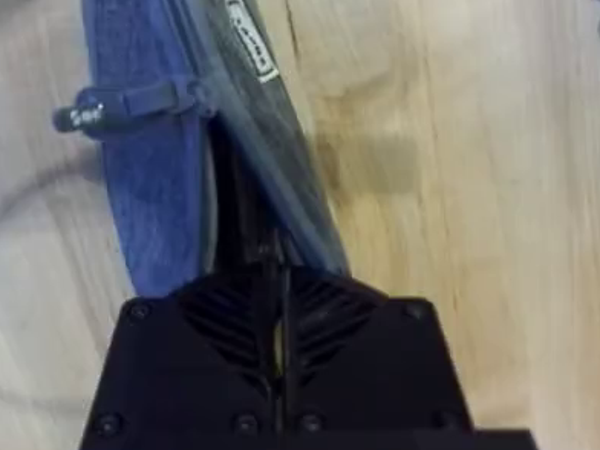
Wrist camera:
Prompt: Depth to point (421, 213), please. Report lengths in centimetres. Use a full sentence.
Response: The depth at point (421, 213) is 30.6 cm.

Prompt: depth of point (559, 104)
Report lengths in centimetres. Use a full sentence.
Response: The range from the camera to point (559, 104) is 31.1 cm.

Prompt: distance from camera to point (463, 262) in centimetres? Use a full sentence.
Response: The range from the camera to point (463, 262) is 31.7 cm.

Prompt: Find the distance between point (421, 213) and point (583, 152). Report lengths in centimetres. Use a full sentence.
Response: distance from point (421, 213) to point (583, 152) is roughly 9.9 cm

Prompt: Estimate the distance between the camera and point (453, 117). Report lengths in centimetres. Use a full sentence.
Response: The estimated depth of point (453, 117) from the camera is 29.9 cm.

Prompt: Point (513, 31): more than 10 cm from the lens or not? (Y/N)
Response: Y

